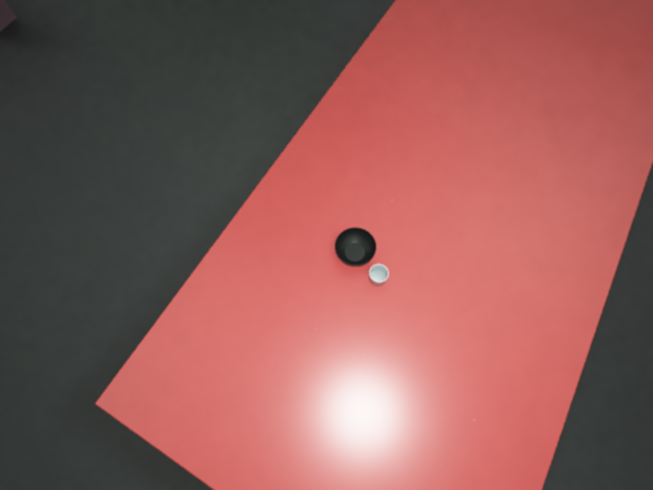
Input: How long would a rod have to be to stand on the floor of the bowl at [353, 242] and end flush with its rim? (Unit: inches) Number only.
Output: 1.4
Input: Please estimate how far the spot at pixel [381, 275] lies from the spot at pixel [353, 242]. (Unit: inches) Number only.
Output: 4.0
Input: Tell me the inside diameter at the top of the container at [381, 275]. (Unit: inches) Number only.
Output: 1.6
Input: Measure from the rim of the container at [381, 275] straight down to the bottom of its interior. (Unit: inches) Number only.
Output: 1.3
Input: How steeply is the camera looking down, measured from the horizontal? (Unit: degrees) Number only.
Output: 66
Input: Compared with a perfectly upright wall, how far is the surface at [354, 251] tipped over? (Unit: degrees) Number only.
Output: 90
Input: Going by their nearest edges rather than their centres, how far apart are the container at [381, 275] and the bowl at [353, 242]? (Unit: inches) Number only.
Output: 0.5
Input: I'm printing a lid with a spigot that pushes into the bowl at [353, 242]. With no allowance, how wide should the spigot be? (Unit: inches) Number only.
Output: 3.6
